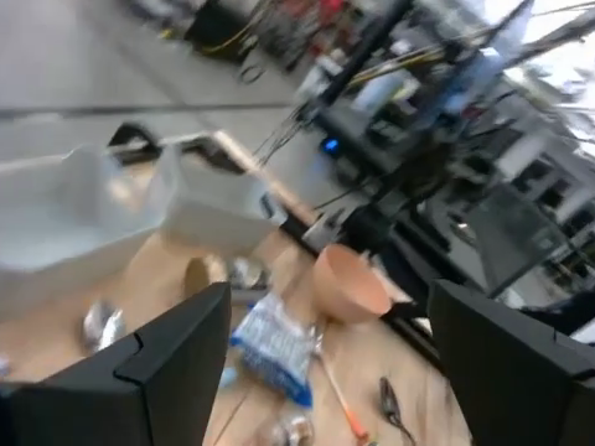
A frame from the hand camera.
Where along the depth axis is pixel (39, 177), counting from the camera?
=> Approximately 17.5 inches.
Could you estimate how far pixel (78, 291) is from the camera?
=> Approximately 16.5 inches.
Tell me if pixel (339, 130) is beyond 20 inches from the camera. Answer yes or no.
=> Yes.
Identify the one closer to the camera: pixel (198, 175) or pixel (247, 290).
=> Pixel (247, 290).
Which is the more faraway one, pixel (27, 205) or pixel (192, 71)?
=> Pixel (192, 71).
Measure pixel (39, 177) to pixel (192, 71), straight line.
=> Approximately 154.3 inches.
